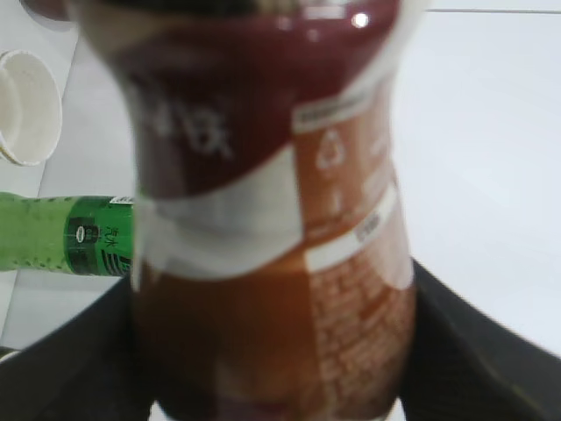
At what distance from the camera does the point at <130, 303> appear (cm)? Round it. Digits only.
9
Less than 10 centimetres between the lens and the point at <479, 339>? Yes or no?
Yes
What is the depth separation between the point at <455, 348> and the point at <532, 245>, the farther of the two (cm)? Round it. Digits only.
35
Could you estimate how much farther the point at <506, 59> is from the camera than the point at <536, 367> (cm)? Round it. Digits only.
38
